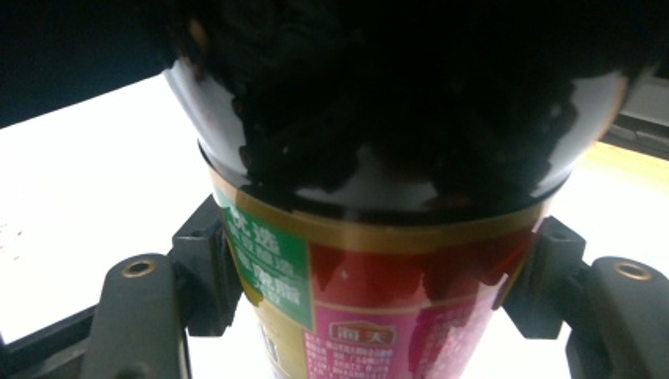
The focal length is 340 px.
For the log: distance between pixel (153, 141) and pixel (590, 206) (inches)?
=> about 14.2 in
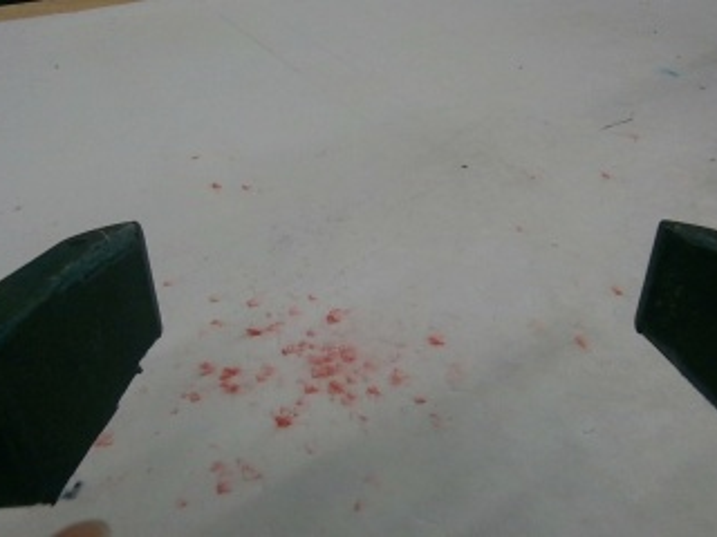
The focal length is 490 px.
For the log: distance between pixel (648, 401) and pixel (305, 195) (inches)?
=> about 5.5 in
